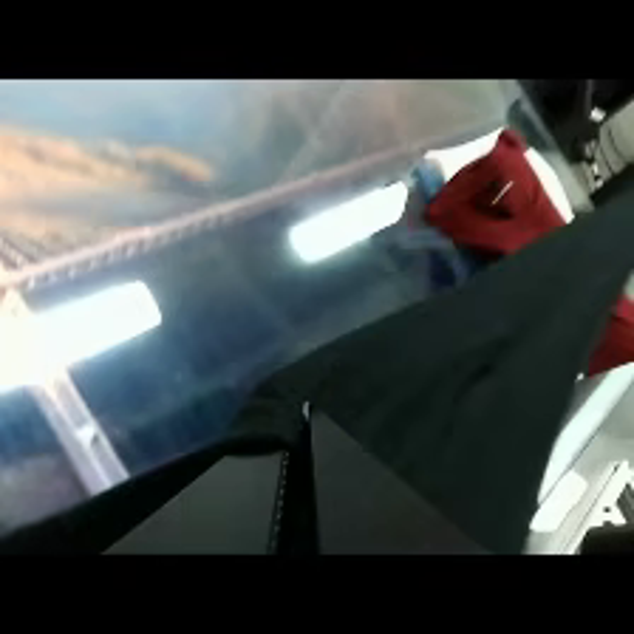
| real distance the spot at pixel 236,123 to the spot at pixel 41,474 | 44.4 cm. |
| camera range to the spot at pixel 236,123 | 76.7 cm. |
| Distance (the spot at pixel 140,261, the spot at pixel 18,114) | 16.7 cm. |
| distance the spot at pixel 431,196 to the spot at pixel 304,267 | 27.0 cm. |
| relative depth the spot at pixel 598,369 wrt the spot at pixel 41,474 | 40.5 cm. |
